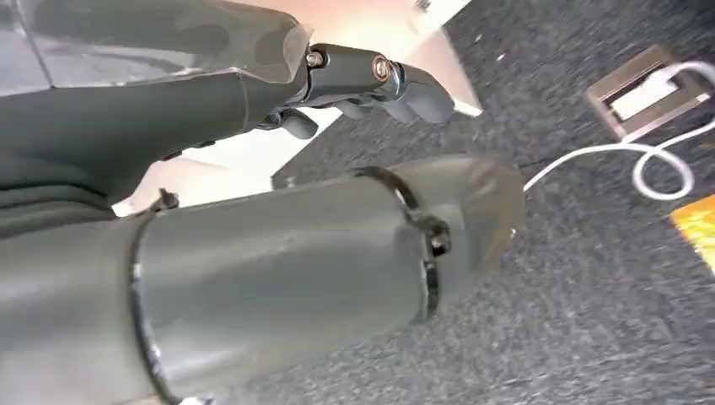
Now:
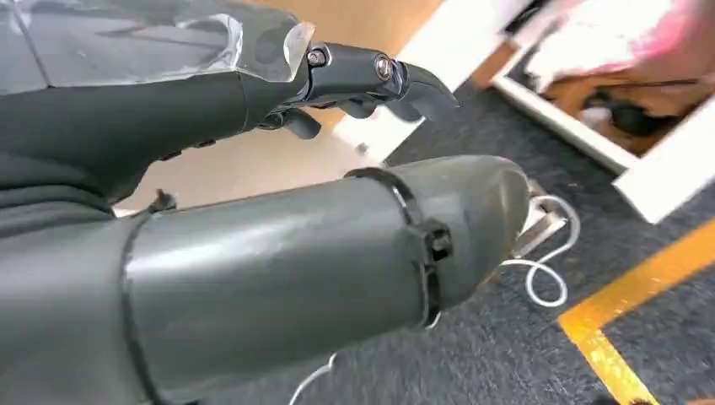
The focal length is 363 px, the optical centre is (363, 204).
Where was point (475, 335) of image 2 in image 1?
[553, 228]
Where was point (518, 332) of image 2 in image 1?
[612, 226]
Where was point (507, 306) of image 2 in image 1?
[601, 198]
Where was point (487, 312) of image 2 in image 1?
[573, 204]
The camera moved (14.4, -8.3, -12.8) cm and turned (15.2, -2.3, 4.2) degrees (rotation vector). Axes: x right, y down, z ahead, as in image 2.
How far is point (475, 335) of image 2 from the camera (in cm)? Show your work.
Match in image 1: (553, 228)
Lens distortion: small
Without the rotation = (553, 228) rotated by (-15.2, 2.3, -4.2) degrees = (587, 314)
Parallax in x = 587 - 475 = 112 px
Pixels from centre = 587 - 363 = 224 px
Depth = (focal length · move right - pixels from centre · move ahead) / parallax = (363 · 14.4 - 224 · (-12.8)) / 112 = (5227.2 - (-2867.2)) / 112 = 8094.4 / 112 = 72.3 cm
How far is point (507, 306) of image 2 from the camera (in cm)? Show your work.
Match in image 1: (601, 198)
Lens distortion: small
Without the rotation = (601, 198) rotated by (-15.2, 2.3, -4.2) degrees = (631, 278)
Parallax in x = 631 - 507 = 124 px
Pixels from centre = 631 - 363 = 268 px
Depth = (focal length · move right - pixels from centre · move ahead) / parallax = (363 · 14.4 - 268 · (-12.8)) / 124 = (5227.2 - (-3430.4)) / 124 = 8657.6 / 124 = 69.8 cm
